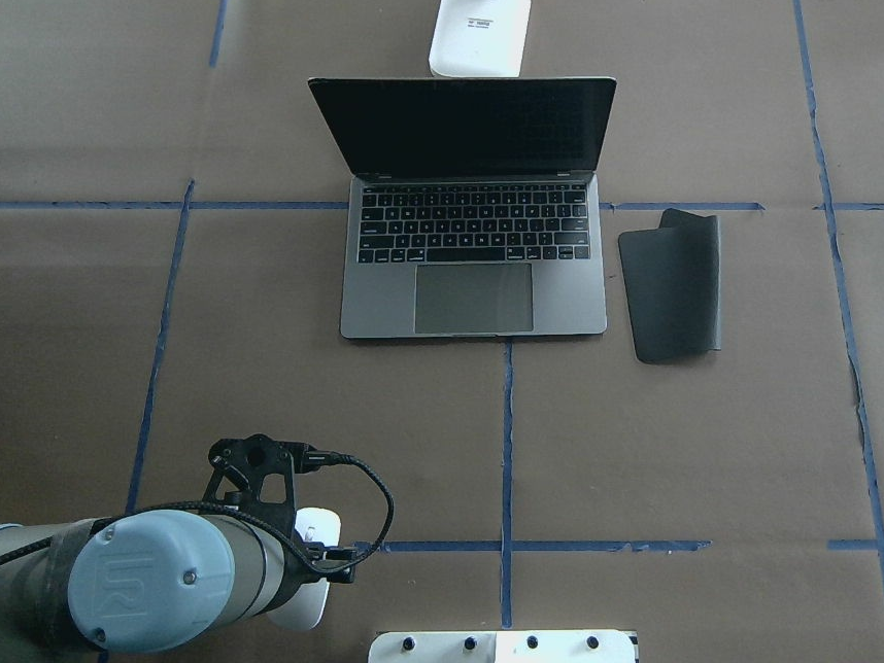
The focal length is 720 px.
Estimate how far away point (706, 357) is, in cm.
82.8
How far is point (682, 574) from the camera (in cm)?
74.7
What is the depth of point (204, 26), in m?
0.987
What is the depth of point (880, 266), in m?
0.871
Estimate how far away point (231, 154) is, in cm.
92.3
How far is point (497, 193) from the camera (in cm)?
89.4
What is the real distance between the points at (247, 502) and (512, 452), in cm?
30.7
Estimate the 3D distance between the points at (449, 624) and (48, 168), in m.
0.740
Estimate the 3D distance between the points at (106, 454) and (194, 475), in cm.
10.2
